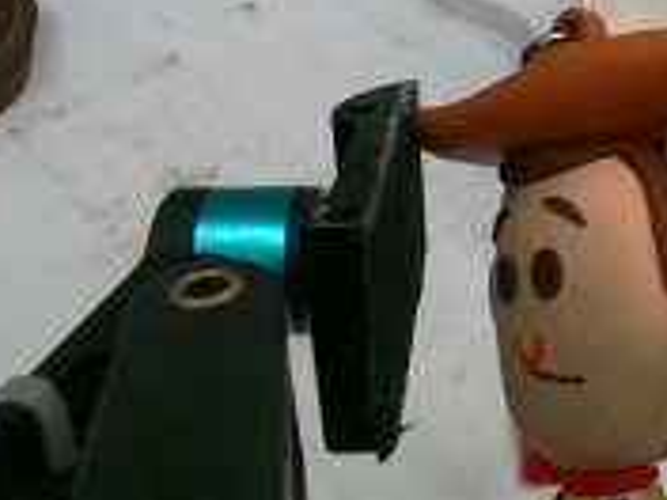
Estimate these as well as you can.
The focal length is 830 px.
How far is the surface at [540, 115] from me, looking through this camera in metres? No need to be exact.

0.10

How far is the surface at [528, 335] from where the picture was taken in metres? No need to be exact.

0.10

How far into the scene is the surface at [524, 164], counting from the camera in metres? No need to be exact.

0.10

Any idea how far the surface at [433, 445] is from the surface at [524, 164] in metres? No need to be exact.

0.17

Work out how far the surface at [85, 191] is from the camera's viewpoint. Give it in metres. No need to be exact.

0.33

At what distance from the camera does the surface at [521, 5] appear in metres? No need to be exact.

0.37

